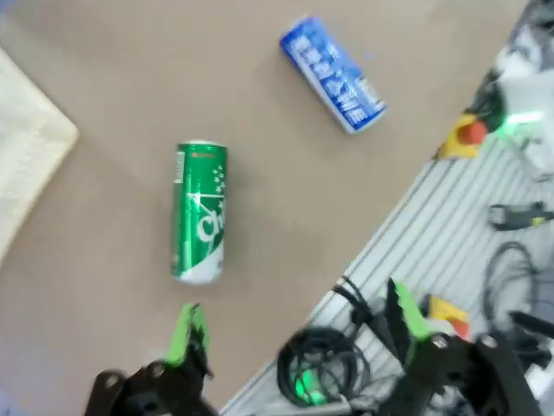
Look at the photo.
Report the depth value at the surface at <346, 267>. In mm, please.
approx. 379 mm
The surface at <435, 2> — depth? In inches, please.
approx. 15.5 in
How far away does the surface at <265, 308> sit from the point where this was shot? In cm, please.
approx. 36.5 cm
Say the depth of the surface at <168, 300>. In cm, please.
approx. 34.6 cm
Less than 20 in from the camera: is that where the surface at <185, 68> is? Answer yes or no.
yes
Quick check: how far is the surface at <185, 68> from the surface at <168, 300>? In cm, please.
approx. 26.5 cm
